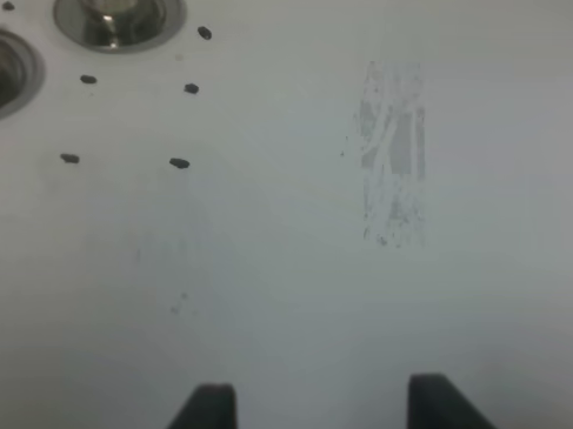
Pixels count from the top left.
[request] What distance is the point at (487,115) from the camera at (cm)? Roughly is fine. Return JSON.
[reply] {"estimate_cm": 50}
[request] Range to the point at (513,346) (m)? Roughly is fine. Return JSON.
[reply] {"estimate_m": 0.39}
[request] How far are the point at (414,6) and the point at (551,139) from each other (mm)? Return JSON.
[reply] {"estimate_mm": 159}
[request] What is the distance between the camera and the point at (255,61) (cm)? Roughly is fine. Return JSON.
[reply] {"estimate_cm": 52}
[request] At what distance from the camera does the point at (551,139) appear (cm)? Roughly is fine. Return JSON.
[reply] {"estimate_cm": 48}
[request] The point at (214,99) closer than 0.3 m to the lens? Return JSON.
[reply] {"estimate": false}
